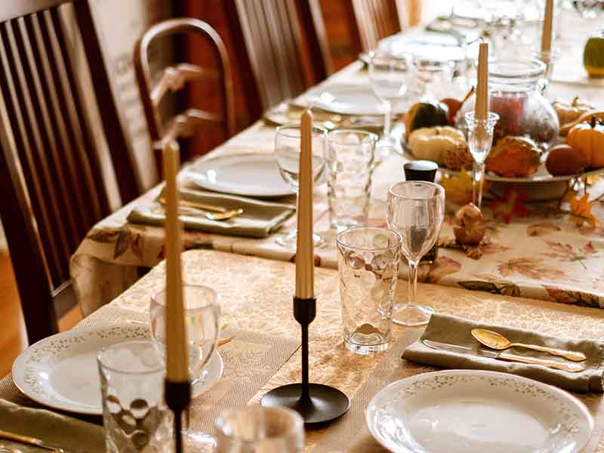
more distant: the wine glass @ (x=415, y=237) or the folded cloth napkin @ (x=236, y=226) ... folded cloth napkin
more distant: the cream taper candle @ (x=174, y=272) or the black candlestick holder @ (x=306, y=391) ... black candlestick holder
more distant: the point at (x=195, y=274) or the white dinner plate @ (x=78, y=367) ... point at (x=195, y=274)
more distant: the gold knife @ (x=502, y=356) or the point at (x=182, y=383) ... gold knife @ (x=502, y=356)
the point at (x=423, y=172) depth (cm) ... 196
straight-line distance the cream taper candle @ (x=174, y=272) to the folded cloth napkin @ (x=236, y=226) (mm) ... 829
